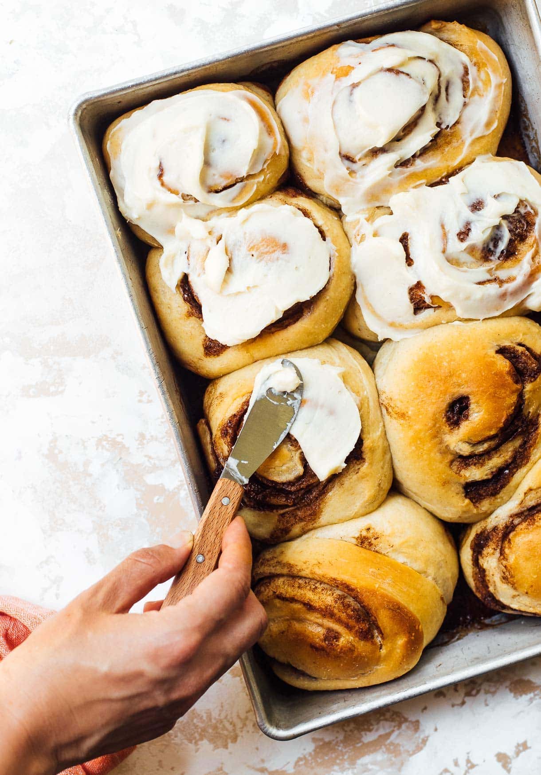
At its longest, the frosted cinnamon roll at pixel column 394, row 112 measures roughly 10.4 centimetres.
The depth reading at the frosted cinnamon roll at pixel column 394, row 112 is 43.5 centimetres.
